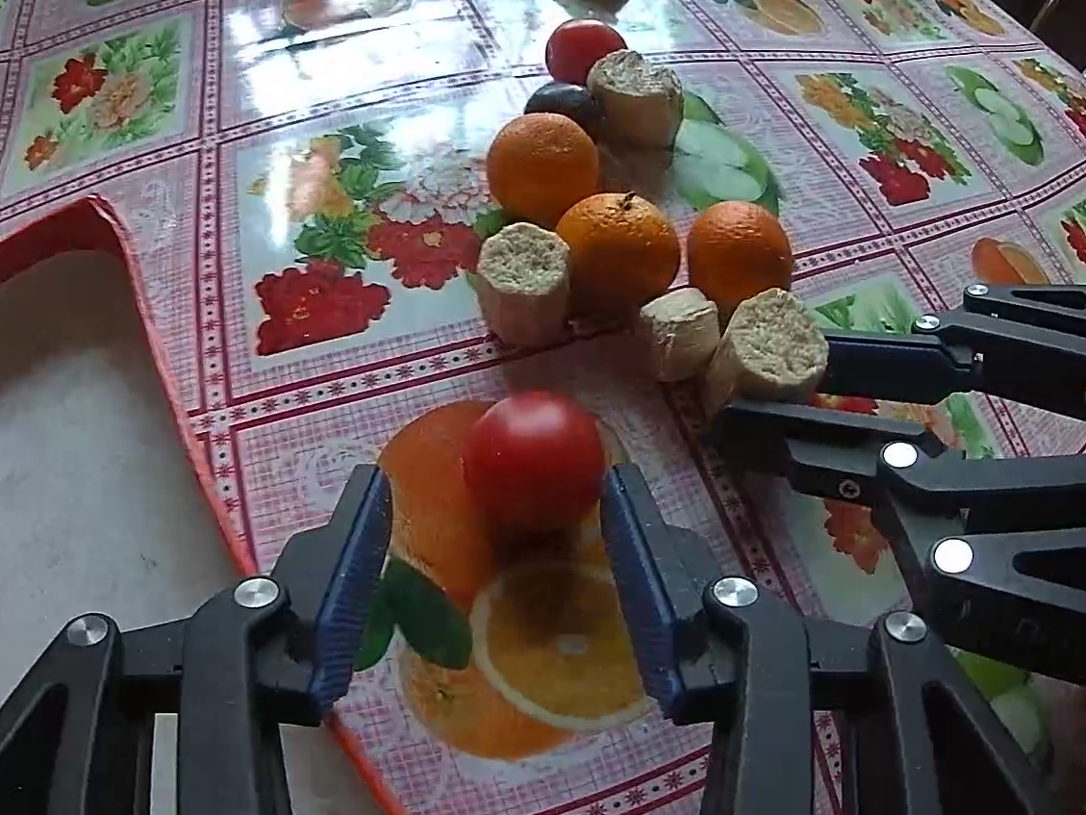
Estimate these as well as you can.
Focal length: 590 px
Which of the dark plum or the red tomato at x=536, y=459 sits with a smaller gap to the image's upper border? The dark plum.
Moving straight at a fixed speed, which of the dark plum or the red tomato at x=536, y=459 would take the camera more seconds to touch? The dark plum.
